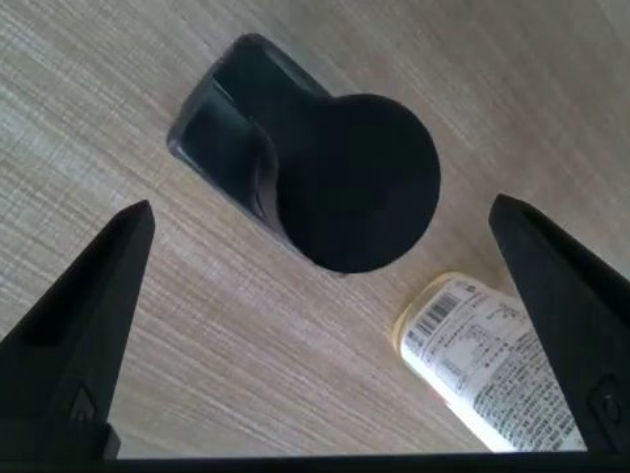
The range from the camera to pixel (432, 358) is 211 mm.
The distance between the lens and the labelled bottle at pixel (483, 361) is 187 mm.
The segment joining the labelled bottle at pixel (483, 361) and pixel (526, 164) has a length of 123 mm.
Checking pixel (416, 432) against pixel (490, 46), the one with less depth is pixel (490, 46).
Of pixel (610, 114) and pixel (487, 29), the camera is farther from pixel (610, 114).
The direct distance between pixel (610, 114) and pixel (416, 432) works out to 224 mm.
